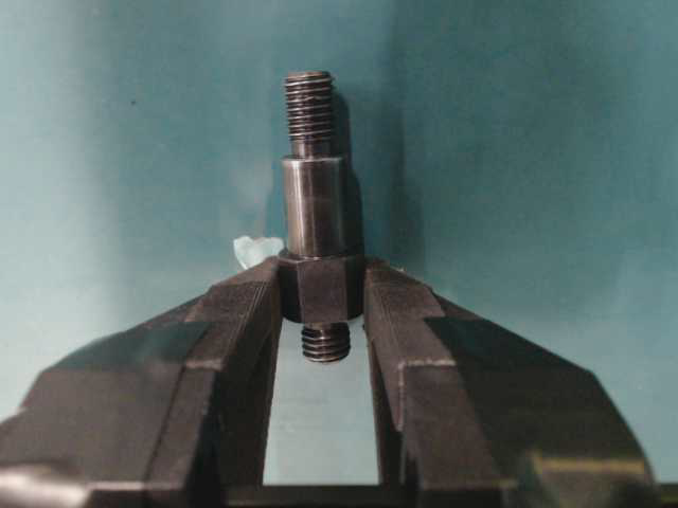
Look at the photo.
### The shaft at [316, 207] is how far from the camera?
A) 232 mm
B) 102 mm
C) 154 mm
C

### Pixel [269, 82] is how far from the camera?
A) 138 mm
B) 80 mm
A

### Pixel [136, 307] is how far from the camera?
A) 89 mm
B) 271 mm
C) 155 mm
C

